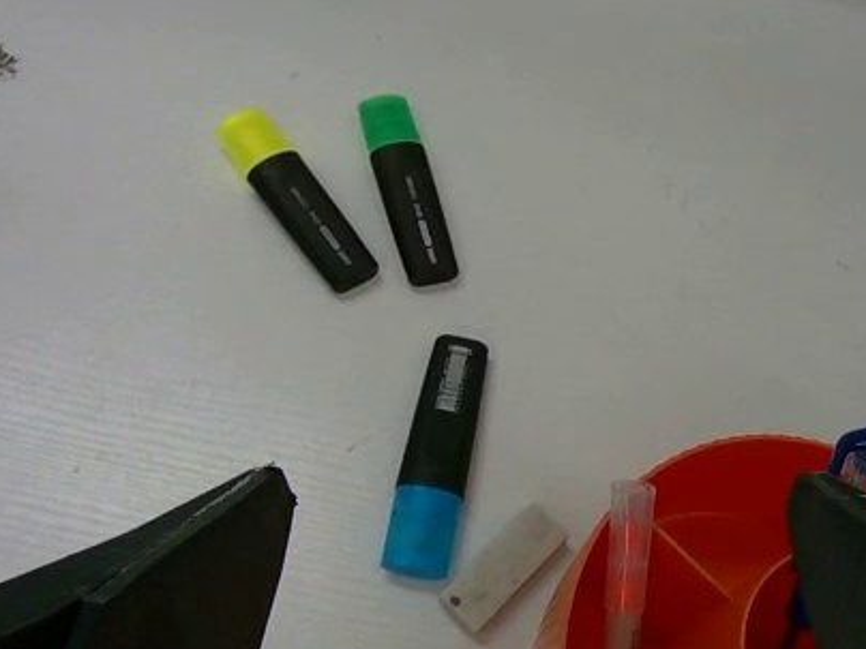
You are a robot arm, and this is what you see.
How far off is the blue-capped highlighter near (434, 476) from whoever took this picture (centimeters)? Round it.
33
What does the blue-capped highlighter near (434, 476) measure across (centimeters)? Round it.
3
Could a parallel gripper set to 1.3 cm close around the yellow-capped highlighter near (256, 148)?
No
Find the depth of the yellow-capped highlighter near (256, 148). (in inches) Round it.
15
